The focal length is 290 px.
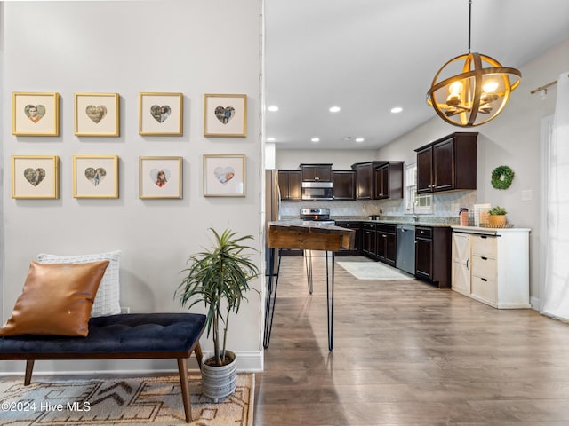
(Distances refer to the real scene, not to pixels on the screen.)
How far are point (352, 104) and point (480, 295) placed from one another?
3371mm

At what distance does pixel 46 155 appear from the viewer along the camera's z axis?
6.44 ft

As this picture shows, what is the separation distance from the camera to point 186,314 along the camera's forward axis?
5.91 ft

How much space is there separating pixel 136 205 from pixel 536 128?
4.21 m

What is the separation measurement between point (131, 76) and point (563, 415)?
325cm

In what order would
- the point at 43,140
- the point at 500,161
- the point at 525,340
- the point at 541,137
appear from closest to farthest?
the point at 43,140 → the point at 525,340 → the point at 541,137 → the point at 500,161

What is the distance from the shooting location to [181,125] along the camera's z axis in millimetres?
1980

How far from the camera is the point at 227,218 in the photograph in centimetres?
201

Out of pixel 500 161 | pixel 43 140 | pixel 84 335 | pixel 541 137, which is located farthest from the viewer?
pixel 500 161

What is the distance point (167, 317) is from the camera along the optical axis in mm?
1761

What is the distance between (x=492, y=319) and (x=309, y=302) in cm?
193

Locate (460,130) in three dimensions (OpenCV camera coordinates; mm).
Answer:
(2792, -1308, 4680)

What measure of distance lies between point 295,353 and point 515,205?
3313mm

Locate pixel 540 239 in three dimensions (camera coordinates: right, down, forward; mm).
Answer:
(2853, 292, 3273)

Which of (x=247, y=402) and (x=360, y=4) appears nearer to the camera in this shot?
(x=247, y=402)

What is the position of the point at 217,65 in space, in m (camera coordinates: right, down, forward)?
(-0.45, -1.00, 1.99)

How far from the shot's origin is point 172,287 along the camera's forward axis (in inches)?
78.8

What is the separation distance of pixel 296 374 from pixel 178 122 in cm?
186

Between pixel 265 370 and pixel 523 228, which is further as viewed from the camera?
pixel 523 228

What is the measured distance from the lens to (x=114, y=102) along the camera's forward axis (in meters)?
1.96

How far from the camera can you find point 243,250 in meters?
2.00

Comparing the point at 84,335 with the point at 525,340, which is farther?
the point at 525,340

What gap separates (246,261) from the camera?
5.79ft
